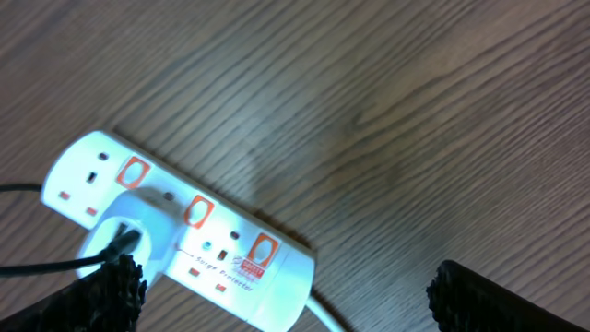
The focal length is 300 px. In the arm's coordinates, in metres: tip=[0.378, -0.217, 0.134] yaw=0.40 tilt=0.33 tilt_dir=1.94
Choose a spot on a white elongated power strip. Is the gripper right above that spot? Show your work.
White elongated power strip: pixel (226, 254)
Spot straight below the gripper: (291, 192)
Offset right in the picture ~ -0.045 m
Offset up in the picture ~ -0.041 m
Picture right, in the arm's axes = (cos(yaw), sin(yaw)) = (cos(0.40), sin(0.40)) = (0.921, 0.389)
Picture up, in the arm's axes = (-sin(yaw), cos(yaw)) = (-0.389, 0.921)
Move = offset right * picture right + offset up * picture up = -0.045 * (0.921, 0.389) + (-0.041) * (-0.389, 0.921) = (-0.025, -0.055) m
New position = tip + move = (0.378, -0.217) + (-0.025, -0.055) = (0.353, -0.272) m
Distance to move = sqrt((-0.025)**2 + (-0.055)**2) = 0.060 m
Lined up (within 0.02 m)? 0.060 >= 0.02, so no
